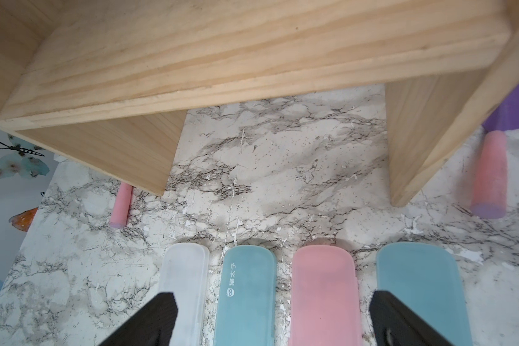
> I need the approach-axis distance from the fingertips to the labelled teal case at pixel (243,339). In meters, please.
Around 0.088 m
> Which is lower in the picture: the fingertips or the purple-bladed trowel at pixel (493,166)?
The fingertips
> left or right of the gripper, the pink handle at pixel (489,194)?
Right
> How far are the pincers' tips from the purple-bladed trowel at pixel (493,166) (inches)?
Around 11.2 in
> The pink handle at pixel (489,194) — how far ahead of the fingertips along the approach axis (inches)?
Around 4.9 in
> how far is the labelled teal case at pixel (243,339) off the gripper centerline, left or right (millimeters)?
30 mm to the left
